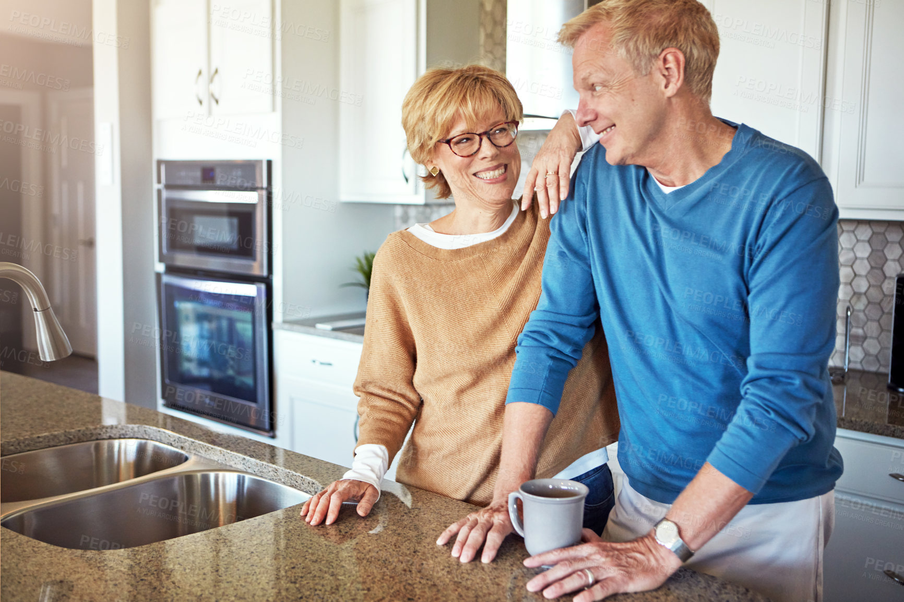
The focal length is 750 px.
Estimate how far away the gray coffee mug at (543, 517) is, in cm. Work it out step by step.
Edges: (507, 509), (584, 509)
True size ~ 8.9 cm
Size in pixels = 584 - 507 = 77 px
Depth = focal length * true size / size in pixels = 750 * 8.9 / 77 = 86.7 cm
